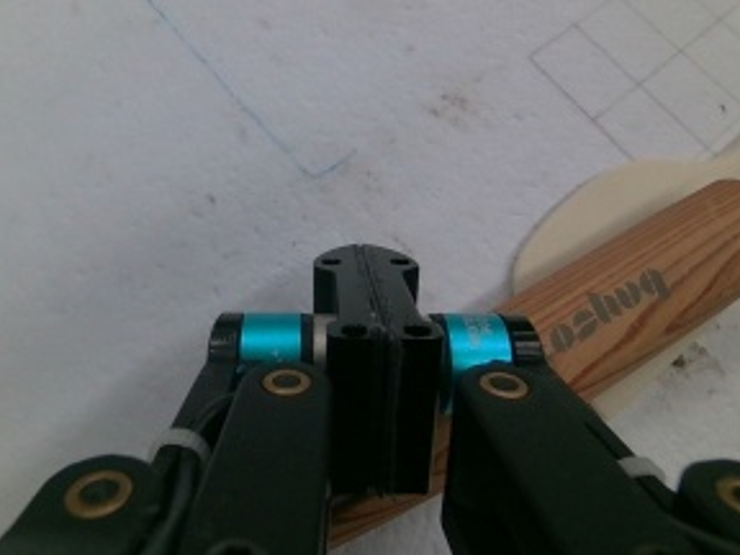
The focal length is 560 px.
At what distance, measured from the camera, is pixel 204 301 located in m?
0.115

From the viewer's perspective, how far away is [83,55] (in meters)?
0.127

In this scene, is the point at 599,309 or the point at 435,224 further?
the point at 435,224

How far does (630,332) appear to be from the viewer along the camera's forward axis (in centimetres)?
10.7

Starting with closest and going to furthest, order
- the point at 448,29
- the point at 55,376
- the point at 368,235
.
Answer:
the point at 55,376, the point at 368,235, the point at 448,29

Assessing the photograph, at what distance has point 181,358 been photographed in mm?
110

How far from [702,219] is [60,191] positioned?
0.131m

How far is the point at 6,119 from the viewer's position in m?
0.118

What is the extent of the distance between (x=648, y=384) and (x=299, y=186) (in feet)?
0.291

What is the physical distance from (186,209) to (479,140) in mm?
73

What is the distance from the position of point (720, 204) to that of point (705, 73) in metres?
0.070

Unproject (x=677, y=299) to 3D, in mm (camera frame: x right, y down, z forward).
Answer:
(59, 4, 116)

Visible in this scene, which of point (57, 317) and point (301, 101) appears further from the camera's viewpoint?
point (301, 101)

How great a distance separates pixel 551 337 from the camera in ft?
0.332

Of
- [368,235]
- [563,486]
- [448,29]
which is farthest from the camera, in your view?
[448,29]

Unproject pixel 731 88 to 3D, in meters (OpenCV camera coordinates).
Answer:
(0.098, -0.052, 0.163)

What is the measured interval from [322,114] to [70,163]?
0.196ft

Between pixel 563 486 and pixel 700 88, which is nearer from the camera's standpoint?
pixel 563 486

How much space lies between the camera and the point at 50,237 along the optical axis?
0.367 feet

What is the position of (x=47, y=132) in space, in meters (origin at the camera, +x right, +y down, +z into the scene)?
(-0.074, -0.033, 0.119)

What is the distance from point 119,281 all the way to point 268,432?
73mm

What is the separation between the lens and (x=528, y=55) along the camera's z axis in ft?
0.502

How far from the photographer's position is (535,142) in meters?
0.144
